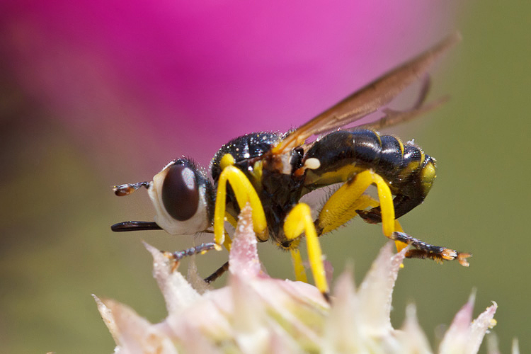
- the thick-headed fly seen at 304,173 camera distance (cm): 3
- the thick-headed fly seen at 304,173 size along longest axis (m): 0.01
